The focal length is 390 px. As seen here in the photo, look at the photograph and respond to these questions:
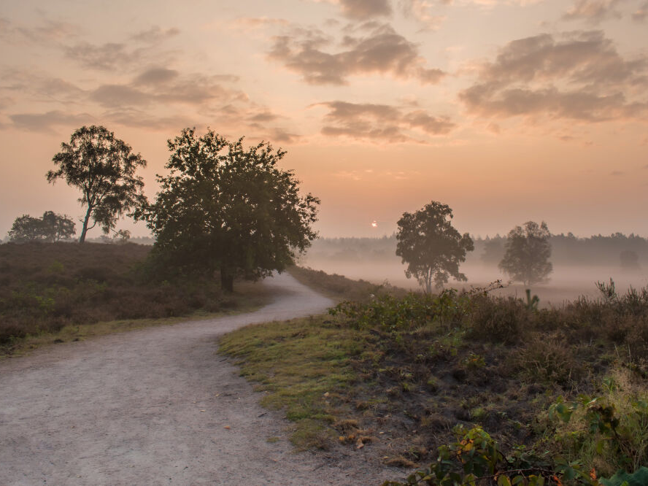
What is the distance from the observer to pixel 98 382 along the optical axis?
8.28 meters

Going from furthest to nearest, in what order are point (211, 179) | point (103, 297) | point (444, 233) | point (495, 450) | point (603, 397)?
point (444, 233), point (211, 179), point (103, 297), point (603, 397), point (495, 450)

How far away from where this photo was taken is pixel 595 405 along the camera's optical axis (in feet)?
12.7

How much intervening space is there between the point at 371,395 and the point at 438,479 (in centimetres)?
323

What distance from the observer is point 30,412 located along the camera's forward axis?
6.63 metres

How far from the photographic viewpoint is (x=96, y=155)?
138 ft

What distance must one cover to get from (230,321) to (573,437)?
46.7 feet

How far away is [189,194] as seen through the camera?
23.5 metres

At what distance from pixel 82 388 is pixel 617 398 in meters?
8.92

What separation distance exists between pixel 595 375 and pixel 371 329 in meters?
5.45

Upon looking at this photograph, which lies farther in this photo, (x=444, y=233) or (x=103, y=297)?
(x=444, y=233)

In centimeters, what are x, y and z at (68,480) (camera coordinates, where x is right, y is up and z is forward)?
(-284, -265, 446)

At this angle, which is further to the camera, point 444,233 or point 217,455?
point 444,233

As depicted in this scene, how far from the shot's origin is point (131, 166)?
145ft

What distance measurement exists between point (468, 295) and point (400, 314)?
2.13 metres

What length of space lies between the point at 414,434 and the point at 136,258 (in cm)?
3246

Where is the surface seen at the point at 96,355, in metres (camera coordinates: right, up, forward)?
(-6.08, -3.02, 10.69)

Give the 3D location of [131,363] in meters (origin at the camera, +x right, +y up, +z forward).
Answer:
(-4.74, -2.98, 9.82)

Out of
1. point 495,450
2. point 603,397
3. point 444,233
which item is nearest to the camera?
point 495,450

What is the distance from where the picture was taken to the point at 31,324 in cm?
1321

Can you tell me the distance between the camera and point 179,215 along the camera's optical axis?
23430 mm

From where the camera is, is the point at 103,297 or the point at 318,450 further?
the point at 103,297

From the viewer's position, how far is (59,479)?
4.48 meters
